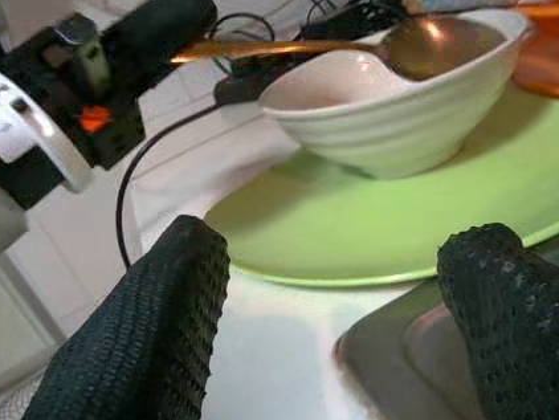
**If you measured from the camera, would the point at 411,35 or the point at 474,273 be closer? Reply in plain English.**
Between the point at 474,273 and the point at 411,35, the nearer to the camera turns out to be the point at 474,273.

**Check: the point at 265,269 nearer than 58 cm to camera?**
yes

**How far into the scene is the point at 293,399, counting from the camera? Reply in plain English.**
The point at 293,399 lies at roughly 19.9 cm from the camera.

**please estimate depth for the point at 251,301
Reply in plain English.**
The photo places the point at 251,301 at a depth of 26.5 cm.

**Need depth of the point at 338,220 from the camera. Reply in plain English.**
The distance between the lens and the point at 338,220 is 29.8 cm.

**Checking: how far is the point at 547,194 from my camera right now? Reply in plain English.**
The estimated depth of the point at 547,194 from the camera is 23.3 cm.

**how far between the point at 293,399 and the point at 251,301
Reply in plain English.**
The point at 293,399 and the point at 251,301 sit about 7.4 cm from each other.

